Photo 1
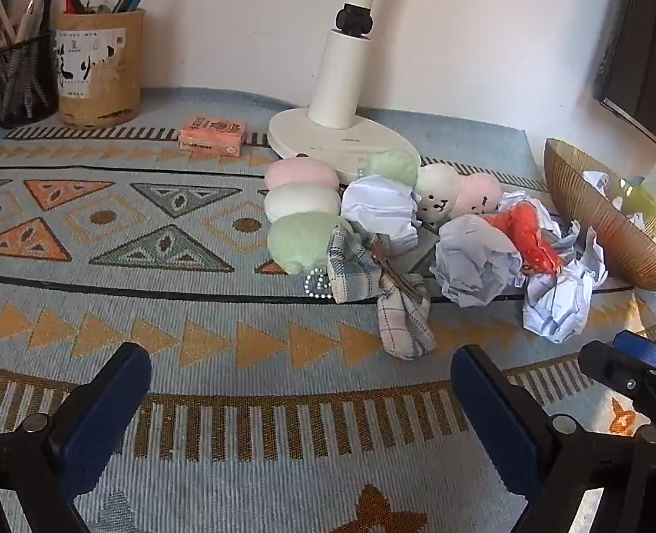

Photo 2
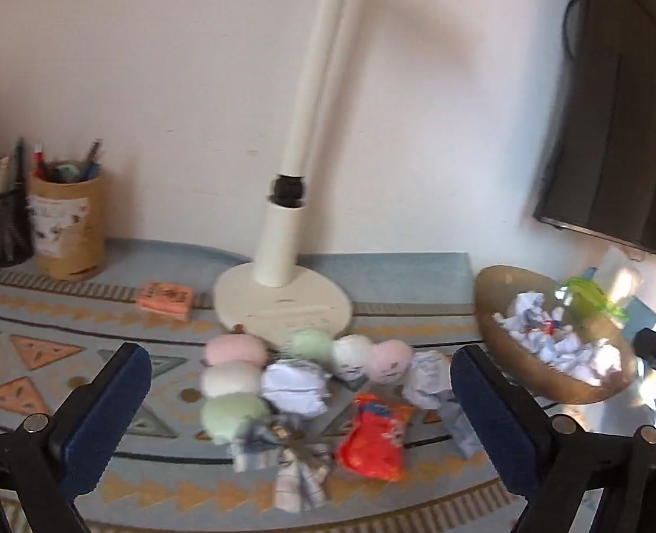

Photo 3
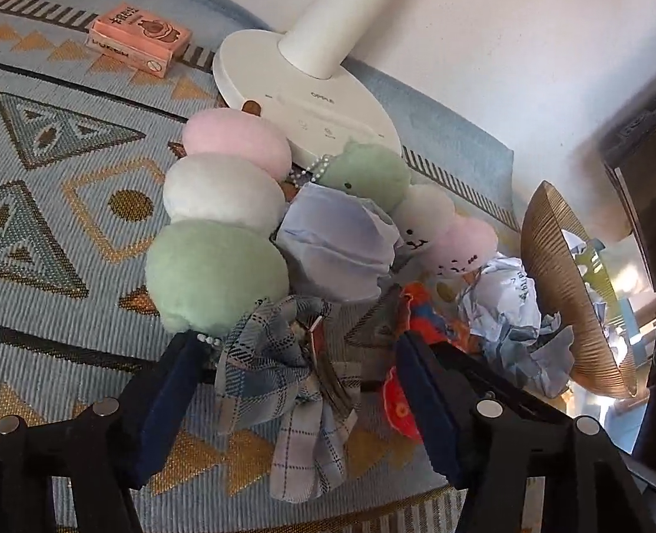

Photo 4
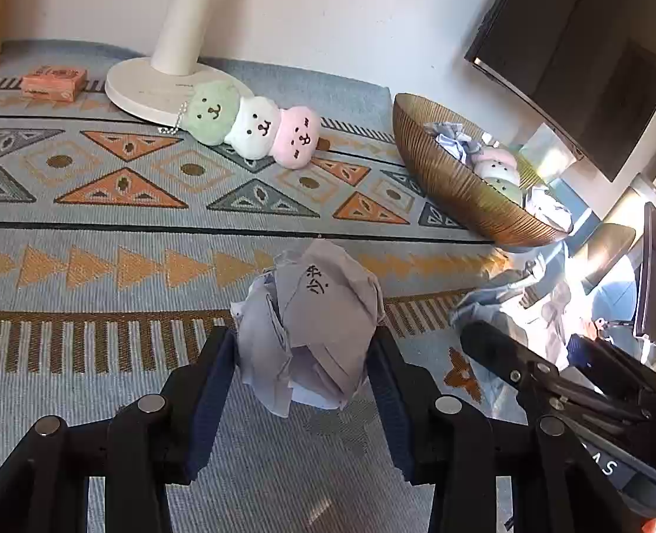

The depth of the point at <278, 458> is 14 cm.
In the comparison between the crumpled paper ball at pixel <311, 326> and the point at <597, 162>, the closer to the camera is the crumpled paper ball at pixel <311, 326>.
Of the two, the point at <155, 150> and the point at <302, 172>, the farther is the point at <302, 172>.
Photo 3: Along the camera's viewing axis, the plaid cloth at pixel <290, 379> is 11 cm out.
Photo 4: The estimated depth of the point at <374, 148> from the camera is 43 cm.
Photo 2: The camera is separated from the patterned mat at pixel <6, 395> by 20 cm.
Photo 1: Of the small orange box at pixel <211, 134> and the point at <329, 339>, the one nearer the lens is the point at <329, 339>.
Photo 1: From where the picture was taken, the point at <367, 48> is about 31 cm away.
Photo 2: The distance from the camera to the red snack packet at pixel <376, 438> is 26 cm.
